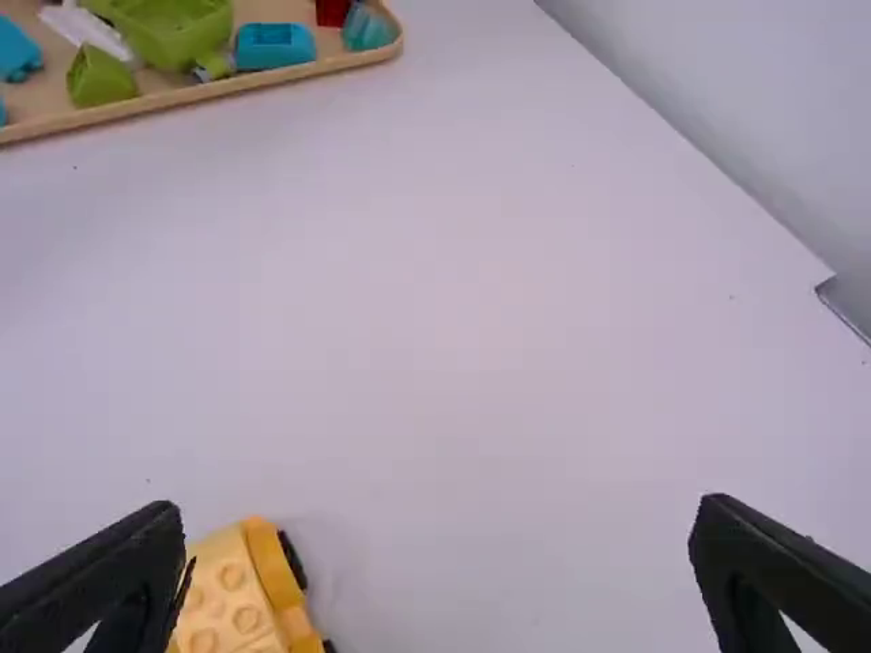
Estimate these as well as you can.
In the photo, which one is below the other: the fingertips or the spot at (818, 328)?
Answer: the fingertips
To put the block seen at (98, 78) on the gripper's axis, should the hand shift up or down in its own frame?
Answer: up
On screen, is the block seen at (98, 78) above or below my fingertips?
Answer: above
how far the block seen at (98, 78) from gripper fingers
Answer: 40.7 cm
